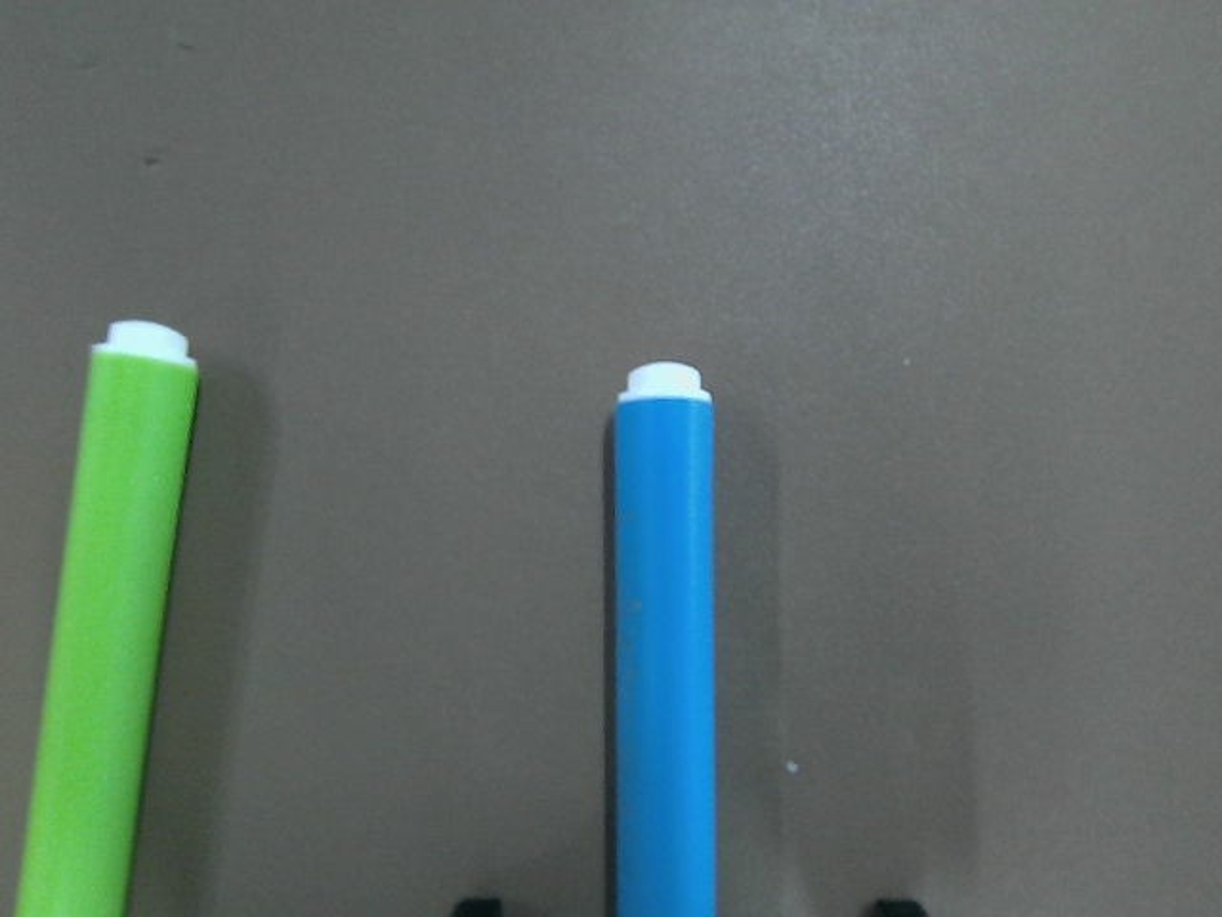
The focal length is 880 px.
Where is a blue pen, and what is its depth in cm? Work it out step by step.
Pixel: (663, 415)
Edge pixels: (618, 640), (713, 639)
Span in pixels = √((713 − 618)² + (640 − 639)²) = 95 px
Physical span ≈ 1.5 cm
Distance from the camera = focal length × physical span ÷ span in pixels = 880 × 1.5 ÷ 95 = 13.9 cm
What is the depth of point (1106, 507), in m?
0.150
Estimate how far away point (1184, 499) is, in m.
0.150
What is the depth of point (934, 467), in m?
0.150
